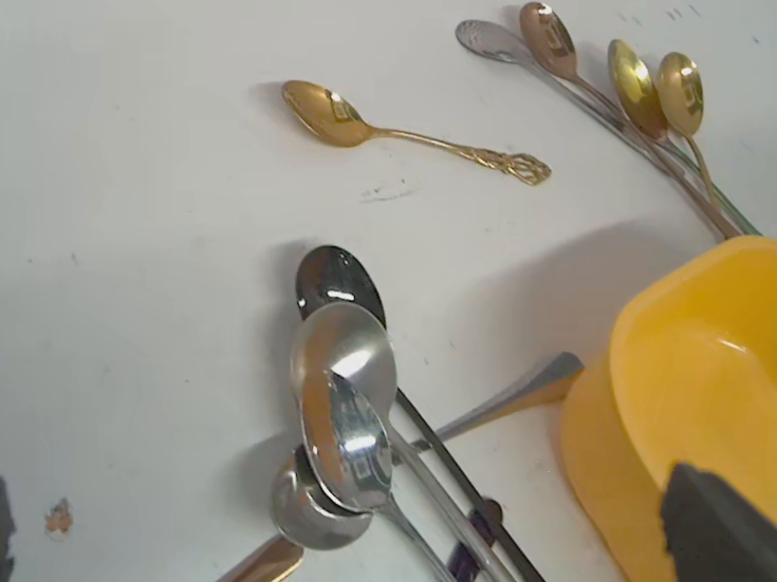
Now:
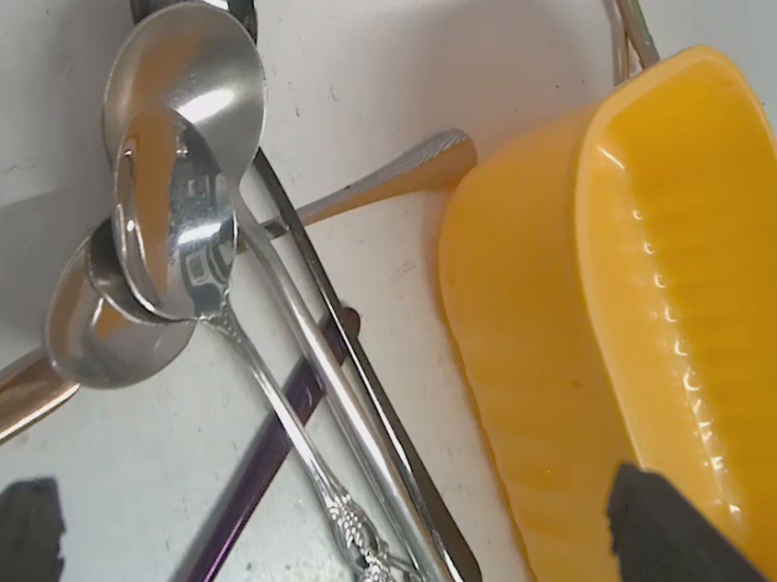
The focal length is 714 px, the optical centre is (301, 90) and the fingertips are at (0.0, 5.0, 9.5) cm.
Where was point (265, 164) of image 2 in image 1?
[405, 400]
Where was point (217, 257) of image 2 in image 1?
[375, 461]
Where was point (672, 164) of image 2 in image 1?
out of view
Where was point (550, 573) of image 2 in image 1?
out of view
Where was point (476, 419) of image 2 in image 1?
out of view
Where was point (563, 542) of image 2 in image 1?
out of view
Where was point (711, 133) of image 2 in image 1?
out of view
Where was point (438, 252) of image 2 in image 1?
[562, 451]
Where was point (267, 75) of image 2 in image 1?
[396, 340]
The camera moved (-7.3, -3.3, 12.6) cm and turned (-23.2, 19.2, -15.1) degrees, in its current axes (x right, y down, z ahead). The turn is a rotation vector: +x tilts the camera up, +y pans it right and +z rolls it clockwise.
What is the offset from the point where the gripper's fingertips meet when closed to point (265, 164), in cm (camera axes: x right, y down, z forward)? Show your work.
In image 1: (405, 400)
Lens distortion: small
With the camera's turn undone = (405, 400) rotated by (23.2, -19.2, 15.1) degrees = (122, 81)
Parallax in x = 122 − 265 = -143 px
Pixels from centre = 122 − 301 = -179 px
Depth = (focal length × move right − pixels from centre × move ahead) / parallax = (714 × (-7.3) − (-179) × 12.6) / (-143) = (-5212.2 − (-2255.4)) / (-143) = -2956.8 / (-143) = 20.7 cm
Right of the camera = (x − centre x) × depth / focal length = (265 − 301) × 20.7 / 714 = -1.0 cm
Down from the camera = (y − centre y) × depth / focal length = (164 − 90) × 20.7 / 714 = 2.1 cm
Offset = (right, down, depth) − fingertips = (-1.0, 2.1, 20.7) − (0.0, 5.0, 9.5) = (-1.0, -2.9, 11.2) cm
Between the fingers? no
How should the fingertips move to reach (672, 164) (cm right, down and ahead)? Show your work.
In image 1: out of view, so can't triangulate
Depth by eye ≈ 30.7 cm
Right of the camera ≈ 15.8 cm
Down from the camera ≈ 2.9 cm
Offset = (right, down, depth) − fingertips = (15.8, 2.9, 30.7) − (0.0, 5.0, 9.5) = (15.8, -2.1, 21.2) cm
Between the fingers? no
